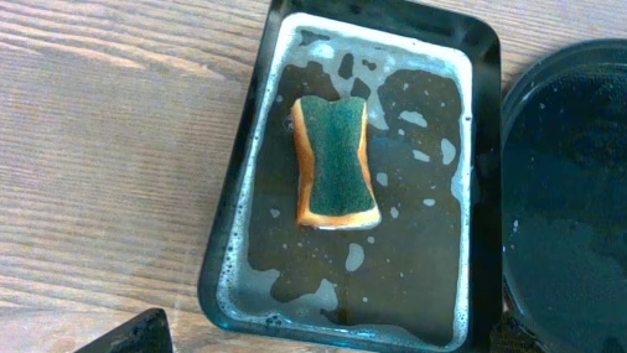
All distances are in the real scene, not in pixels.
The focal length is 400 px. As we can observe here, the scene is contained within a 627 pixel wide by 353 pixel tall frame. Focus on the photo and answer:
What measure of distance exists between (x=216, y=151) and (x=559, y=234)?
0.275 m

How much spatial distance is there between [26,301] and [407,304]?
241mm

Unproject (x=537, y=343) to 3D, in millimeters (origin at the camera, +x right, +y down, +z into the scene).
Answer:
(44, 33, 75)

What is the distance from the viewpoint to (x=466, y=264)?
0.284 metres

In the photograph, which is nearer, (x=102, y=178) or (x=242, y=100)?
(x=102, y=178)

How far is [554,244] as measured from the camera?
30.4cm

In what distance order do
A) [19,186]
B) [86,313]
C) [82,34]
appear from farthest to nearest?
1. [82,34]
2. [19,186]
3. [86,313]

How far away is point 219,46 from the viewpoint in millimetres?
333

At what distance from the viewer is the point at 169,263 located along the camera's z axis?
269 millimetres

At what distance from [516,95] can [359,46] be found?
140mm

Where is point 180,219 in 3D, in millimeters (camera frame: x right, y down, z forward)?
(-91, 30, 280)

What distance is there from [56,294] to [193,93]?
0.165 meters

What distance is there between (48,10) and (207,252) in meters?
0.236

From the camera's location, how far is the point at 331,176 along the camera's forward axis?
269 mm

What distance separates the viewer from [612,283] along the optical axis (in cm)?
29.9

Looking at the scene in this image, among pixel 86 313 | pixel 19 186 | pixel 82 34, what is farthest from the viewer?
pixel 82 34

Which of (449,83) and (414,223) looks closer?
(414,223)

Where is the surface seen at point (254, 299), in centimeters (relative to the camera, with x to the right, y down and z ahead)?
(-3.8, 7.9, 26.0)

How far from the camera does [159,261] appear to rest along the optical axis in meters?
0.269

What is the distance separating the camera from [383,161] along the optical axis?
308 mm

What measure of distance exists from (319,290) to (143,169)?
14.9 centimetres

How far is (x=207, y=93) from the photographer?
12.46 inches
